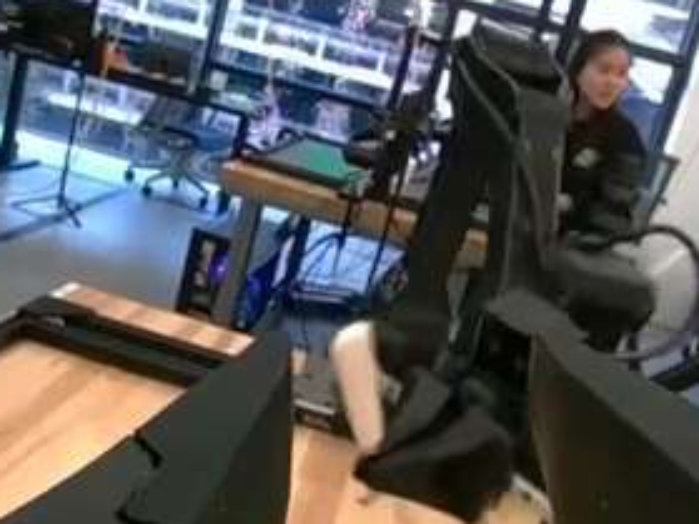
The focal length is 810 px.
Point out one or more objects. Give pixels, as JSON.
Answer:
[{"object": "person", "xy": [605, 96]}]

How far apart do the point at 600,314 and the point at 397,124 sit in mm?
1715

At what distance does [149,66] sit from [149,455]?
4.261 meters

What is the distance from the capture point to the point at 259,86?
4.576 metres

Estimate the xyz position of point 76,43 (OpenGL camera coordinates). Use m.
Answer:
(-1.331, 1.061, -3.871)

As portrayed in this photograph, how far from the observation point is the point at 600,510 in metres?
0.085

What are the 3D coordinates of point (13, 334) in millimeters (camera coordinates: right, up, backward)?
(-337, -72, -809)

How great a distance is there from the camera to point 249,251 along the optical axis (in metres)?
2.179

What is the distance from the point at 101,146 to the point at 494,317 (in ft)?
14.071

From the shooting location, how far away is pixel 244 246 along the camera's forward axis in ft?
7.126

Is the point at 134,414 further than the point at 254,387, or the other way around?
the point at 134,414

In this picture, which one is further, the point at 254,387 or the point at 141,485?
the point at 254,387

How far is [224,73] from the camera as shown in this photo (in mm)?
4563

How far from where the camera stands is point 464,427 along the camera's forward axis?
17.02 inches

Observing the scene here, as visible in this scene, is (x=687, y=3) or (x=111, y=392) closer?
(x=111, y=392)

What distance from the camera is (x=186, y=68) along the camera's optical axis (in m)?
4.124

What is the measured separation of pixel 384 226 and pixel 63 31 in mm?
2591

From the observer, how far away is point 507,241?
588mm
